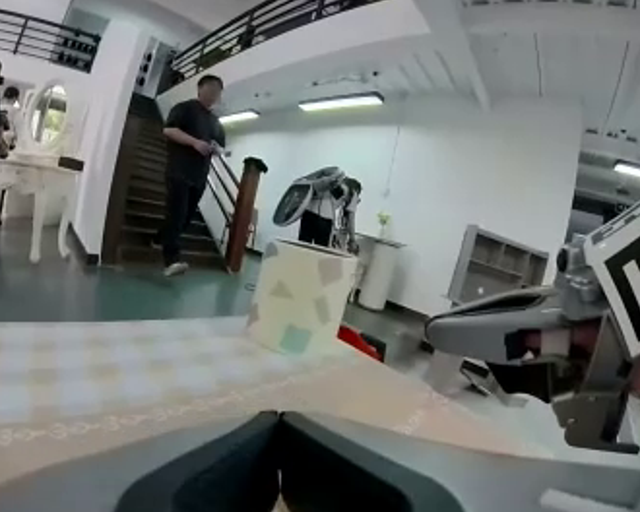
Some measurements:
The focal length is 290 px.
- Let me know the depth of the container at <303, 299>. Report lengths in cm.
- It's about 47.7 centimetres away.
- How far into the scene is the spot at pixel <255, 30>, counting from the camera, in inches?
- Roughly 134.3 inches.
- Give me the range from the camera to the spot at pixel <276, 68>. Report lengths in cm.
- 293.4 centimetres.
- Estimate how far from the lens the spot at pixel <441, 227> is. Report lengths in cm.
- It's 310.5 centimetres away.
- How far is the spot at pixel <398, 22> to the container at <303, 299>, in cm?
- Estimated: 262.9 centimetres.
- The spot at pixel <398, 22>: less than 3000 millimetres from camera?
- Yes
